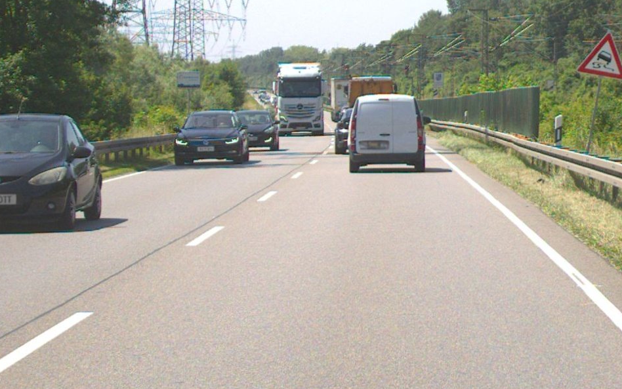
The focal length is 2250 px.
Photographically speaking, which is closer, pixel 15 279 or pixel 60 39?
pixel 15 279

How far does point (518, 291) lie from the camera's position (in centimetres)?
1754

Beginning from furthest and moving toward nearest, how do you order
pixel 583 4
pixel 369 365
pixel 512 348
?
pixel 583 4 > pixel 512 348 > pixel 369 365

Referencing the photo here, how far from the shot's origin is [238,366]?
504 inches

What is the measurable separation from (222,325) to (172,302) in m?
1.86

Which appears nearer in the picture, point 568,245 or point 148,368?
point 148,368

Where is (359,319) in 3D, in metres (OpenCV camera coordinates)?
(0.33, 0.85, 15.52)

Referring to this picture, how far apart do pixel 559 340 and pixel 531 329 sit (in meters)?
0.54

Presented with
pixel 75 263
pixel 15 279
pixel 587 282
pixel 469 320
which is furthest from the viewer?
pixel 75 263

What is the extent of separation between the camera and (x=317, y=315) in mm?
15717

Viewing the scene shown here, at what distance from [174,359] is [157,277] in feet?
20.3

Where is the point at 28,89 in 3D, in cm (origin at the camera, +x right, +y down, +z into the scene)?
(-712, -264, 5708)

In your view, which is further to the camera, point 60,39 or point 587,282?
point 60,39

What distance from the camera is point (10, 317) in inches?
626

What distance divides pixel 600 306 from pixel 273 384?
4846 millimetres

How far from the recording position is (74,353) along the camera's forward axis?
1357 cm

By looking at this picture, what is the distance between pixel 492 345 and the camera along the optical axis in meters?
13.9

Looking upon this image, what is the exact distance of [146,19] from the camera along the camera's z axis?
202 feet

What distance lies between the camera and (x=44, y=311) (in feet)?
53.5

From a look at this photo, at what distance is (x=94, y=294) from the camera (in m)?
17.7

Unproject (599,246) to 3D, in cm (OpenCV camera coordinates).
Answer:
(292, 53, 2266)

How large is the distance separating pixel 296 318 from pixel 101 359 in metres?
2.62

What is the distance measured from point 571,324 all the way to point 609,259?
19.1 feet
